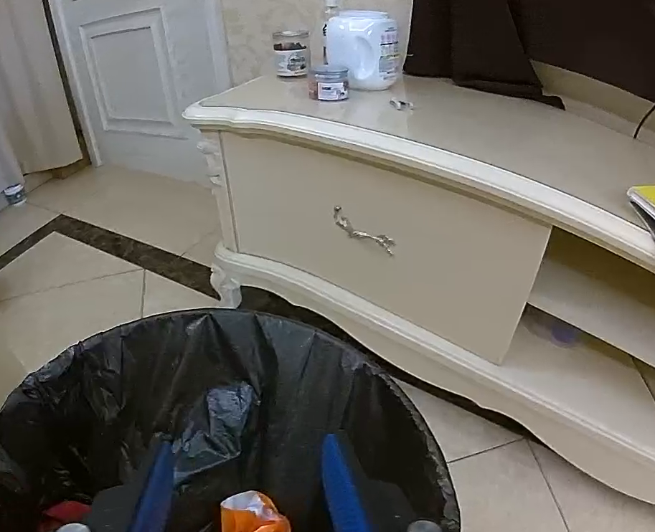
**Depth reading at the point at (557, 30)?**
0.708 metres

**For the point at (38, 39) and the point at (231, 416), whose distance to the camera is larger?**
the point at (38, 39)

**Do you think the point at (82, 140) or the point at (147, 246) is closer to the camera?**
the point at (147, 246)

**Let me know the depth of the point at (511, 128).**
0.677 metres

**How far into the scene is the point at (104, 525), counting from the camera?**
0.066 metres

